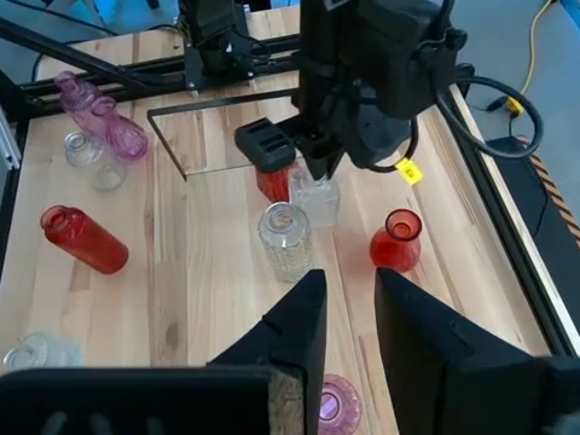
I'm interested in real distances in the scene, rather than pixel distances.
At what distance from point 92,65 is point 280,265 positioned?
0.477m

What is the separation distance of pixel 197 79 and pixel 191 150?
146 mm

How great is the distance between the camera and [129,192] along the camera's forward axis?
0.645 m

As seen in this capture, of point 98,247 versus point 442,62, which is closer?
point 442,62

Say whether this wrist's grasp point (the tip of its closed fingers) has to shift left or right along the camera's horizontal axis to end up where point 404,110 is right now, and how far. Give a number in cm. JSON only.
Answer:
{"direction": "right", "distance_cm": 6.2}

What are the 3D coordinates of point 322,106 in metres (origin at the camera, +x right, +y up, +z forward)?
(0.028, 0.096, 0.341)

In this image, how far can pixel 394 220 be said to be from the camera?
0.465 meters

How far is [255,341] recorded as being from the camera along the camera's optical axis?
66 millimetres

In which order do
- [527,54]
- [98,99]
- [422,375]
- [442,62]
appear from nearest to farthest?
[422,375] < [442,62] < [98,99] < [527,54]

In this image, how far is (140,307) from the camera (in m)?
0.556

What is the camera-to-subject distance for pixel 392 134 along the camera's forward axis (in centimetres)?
32.5

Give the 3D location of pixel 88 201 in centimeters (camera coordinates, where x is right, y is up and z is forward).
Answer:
(-32.1, 2.6, 64.5)

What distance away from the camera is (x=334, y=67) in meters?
0.312

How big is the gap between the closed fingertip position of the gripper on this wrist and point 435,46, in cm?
20.0

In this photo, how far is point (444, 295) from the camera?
518mm

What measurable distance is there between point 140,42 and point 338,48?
65.5 centimetres

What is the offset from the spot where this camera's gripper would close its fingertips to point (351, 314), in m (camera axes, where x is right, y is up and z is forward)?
(0.065, -0.111, 0.412)

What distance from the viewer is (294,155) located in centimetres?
34.9

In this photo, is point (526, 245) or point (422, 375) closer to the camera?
point (422, 375)

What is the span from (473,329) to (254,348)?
0.038 meters

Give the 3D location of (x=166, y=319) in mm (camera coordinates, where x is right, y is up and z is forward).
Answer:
(-168, -139, 544)

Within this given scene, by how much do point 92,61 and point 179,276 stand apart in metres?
0.392

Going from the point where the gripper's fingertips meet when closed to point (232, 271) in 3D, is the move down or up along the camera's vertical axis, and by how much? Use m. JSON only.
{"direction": "down", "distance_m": 0.052}

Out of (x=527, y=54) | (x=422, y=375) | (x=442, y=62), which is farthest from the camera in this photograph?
(x=527, y=54)

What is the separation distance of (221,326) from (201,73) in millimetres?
469

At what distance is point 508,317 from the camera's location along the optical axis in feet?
1.631

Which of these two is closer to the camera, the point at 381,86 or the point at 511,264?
the point at 381,86
